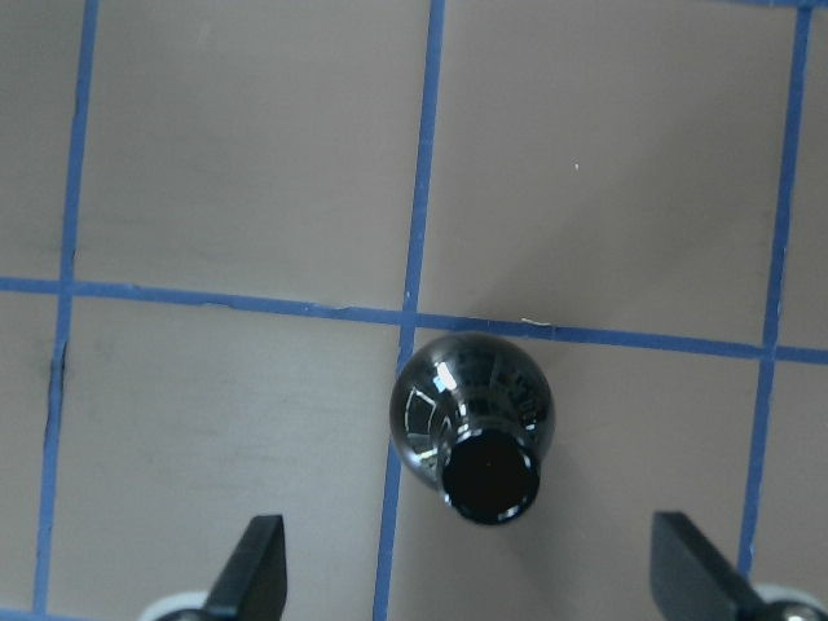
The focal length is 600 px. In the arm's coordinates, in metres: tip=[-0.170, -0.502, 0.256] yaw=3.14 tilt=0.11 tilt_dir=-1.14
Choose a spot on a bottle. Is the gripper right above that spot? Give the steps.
Bottle: pixel (475, 440)
Going straight down, the gripper lands at: (457, 449)
Gap right in the image ≈ 0.007 m
Gap up in the image ≈ 0.004 m
Image right, in the arm's axes = (cos(yaw), sin(yaw)) = (cos(3.14), sin(3.14)) = (-1.000, 0.002)
Image up, in the arm's axes = (-sin(yaw), cos(yaw)) = (-0.002, -1.000)
Move = gap right · image right + gap up · image up = 0.007 · (-1.000, 0.002) + 0.004 · (-0.002, -1.000) = (-0.007, -0.004) m
Target = tip + move = (-0.170, -0.502) + (-0.007, -0.004) = (-0.177, -0.506) m
Distance to move = √((-0.007)² + (-0.004)²) = 0.008 m
Lined up (within 0.02 m)? 0.008 < 0.02, so yes
